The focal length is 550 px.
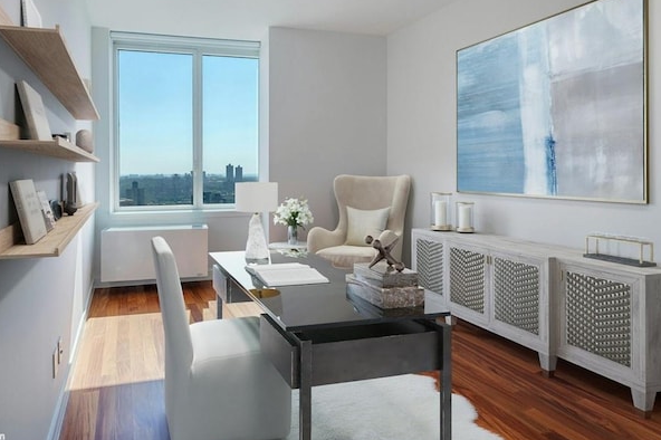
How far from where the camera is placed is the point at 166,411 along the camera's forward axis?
2432 millimetres

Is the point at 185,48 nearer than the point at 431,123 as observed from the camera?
No

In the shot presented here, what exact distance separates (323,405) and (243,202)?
1.21 meters

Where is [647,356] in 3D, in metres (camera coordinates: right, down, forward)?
(1.45, 0.63, 2.52)

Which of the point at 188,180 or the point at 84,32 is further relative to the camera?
the point at 188,180

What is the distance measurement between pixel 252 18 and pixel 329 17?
0.71 metres

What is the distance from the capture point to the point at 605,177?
3.15 meters

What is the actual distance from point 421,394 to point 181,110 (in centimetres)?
433

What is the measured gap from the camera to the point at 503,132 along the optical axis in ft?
13.1

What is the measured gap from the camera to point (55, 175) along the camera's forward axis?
2568mm

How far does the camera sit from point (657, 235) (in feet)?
9.42

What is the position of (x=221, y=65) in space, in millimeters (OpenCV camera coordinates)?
(-1199, -1703, 6110)

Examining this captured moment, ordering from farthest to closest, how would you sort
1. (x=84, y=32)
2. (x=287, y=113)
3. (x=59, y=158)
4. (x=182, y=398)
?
(x=287, y=113), (x=84, y=32), (x=59, y=158), (x=182, y=398)

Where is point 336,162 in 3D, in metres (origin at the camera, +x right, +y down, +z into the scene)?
(0.06, -0.59, 5.69)

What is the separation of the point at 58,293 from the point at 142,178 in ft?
11.1

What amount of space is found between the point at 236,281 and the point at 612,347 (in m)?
1.85

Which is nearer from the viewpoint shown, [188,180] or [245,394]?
[245,394]

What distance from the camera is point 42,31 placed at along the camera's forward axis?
4.98ft

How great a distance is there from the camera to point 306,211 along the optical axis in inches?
201

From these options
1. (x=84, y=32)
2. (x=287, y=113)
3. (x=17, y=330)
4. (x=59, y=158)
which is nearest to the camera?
(x=17, y=330)

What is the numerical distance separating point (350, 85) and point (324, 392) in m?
3.66

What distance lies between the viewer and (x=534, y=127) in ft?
12.1

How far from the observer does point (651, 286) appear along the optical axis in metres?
2.52
